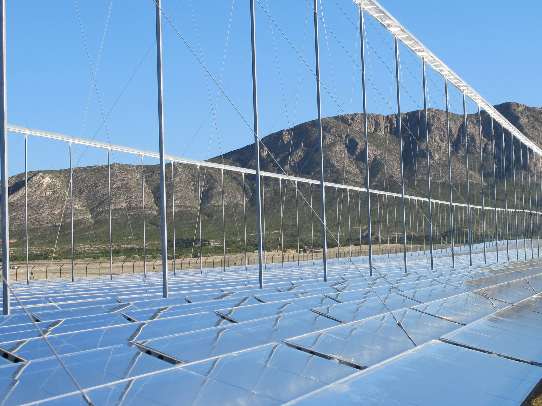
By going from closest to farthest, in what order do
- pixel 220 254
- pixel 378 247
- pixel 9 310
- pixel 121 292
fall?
pixel 9 310, pixel 121 292, pixel 378 247, pixel 220 254

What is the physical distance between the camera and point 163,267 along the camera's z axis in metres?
14.4

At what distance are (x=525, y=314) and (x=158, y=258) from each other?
65718mm

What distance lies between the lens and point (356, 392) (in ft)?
14.4

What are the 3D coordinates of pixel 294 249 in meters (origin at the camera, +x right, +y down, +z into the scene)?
(2.99, 5.69, 78.07)

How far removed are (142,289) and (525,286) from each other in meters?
10.2

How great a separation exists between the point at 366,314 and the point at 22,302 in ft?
29.6

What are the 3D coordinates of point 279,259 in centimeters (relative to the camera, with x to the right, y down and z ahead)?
(69, 449, 5063)

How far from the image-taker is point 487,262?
3849cm

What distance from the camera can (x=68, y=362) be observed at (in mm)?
5912

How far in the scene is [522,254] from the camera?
48.8 metres

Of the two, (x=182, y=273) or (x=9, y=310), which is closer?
(x=9, y=310)

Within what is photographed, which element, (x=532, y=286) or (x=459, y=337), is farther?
(x=532, y=286)

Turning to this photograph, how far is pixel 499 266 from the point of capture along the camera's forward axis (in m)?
27.9

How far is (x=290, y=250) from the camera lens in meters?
74.7

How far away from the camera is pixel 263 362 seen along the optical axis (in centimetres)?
581

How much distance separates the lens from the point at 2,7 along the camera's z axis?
432 inches

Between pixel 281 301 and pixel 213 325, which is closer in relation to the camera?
pixel 213 325

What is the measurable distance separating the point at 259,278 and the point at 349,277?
484 centimetres

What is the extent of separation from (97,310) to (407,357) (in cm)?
716

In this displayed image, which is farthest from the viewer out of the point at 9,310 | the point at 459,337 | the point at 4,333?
the point at 9,310

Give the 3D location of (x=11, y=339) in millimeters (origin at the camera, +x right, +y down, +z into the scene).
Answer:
(-2958, 1563, 7480)

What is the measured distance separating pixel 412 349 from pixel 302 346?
1.15m
